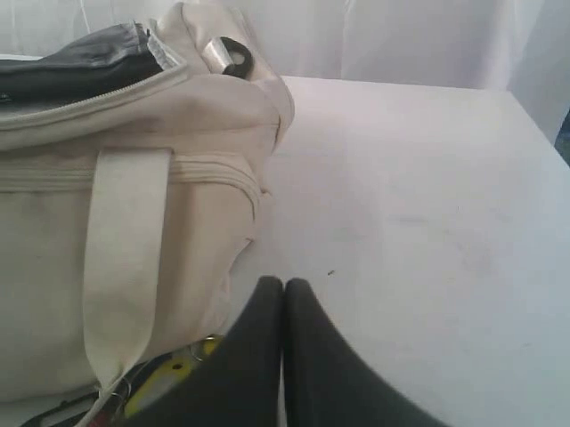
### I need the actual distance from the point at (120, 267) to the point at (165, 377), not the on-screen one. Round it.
I get 8 cm.

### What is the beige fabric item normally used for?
Carrying and storing things

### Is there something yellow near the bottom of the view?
Yes, a yellow item is partly visible near the bottom.

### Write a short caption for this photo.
A gripper reaches over a pale tabletop beside some bulky fabric and a few small items.

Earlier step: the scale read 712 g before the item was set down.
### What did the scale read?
712 g

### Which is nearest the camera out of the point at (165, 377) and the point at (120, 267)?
I'd say the point at (120, 267).

